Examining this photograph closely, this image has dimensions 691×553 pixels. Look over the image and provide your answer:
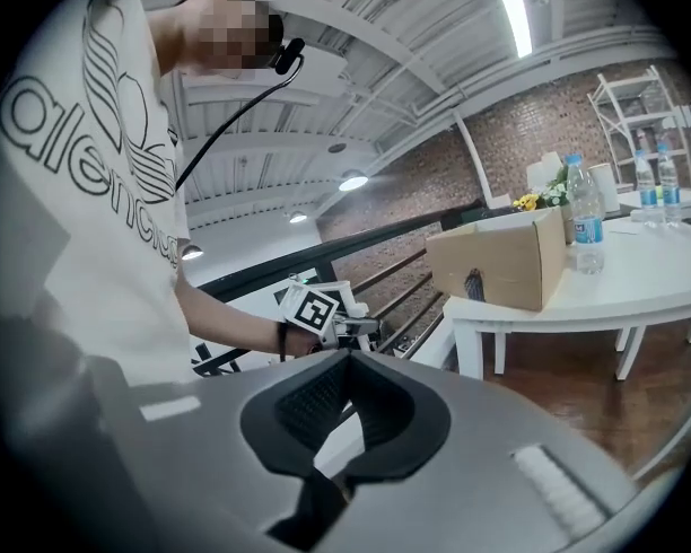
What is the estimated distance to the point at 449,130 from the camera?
2.176 meters

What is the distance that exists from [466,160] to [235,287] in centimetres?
366.6

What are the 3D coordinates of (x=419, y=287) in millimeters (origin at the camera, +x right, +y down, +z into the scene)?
(463, 70, 1015)

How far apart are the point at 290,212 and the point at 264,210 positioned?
81.0 cm

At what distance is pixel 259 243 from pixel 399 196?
147.29 inches

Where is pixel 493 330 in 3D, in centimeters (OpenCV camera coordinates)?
(28.8, 10.8, 26.2)

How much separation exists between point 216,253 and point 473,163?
5.756m

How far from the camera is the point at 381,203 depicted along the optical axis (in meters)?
3.968

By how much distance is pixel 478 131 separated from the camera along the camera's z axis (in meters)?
1.839

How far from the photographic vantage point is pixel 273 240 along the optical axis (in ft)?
14.952

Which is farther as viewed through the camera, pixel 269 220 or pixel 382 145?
pixel 269 220

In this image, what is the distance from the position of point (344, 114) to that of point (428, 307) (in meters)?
2.842

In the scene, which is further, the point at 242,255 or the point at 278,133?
the point at 242,255

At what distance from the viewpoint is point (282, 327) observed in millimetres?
303

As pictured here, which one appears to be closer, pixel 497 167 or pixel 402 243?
pixel 497 167

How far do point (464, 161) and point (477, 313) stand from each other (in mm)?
3441

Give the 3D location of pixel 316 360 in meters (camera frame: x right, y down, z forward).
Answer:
(-0.016, 0.047, 0.089)

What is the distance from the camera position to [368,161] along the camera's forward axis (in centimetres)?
358.9

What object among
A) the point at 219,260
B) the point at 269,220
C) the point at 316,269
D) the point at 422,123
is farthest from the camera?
the point at 269,220

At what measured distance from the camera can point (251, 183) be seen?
2.961 meters

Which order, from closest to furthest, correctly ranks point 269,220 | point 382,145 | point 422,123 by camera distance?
point 422,123 < point 382,145 < point 269,220

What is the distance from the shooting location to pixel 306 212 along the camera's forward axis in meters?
5.227

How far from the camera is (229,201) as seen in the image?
9.690 feet
